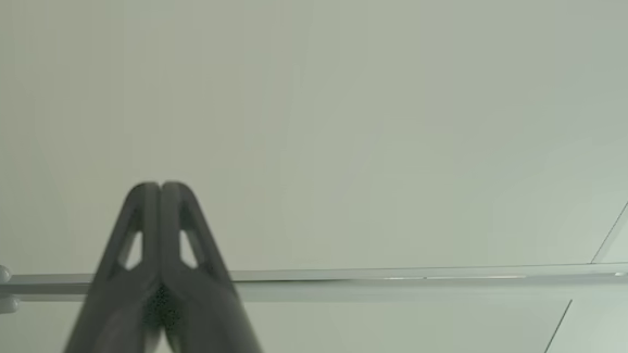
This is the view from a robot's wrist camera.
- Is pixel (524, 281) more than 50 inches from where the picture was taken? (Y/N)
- N.
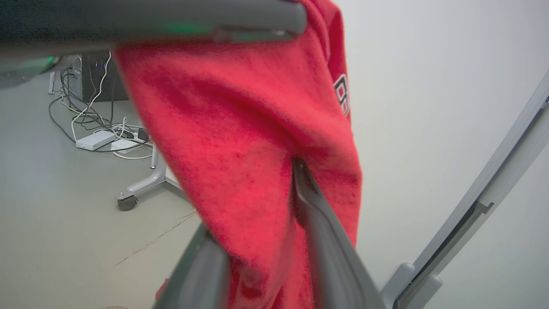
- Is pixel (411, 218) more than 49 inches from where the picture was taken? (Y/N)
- N.
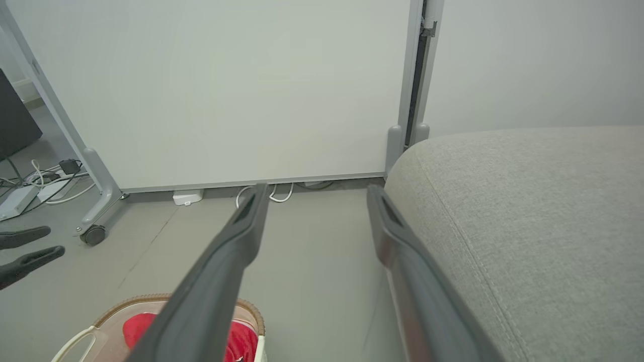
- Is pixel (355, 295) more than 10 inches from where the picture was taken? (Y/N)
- Y.
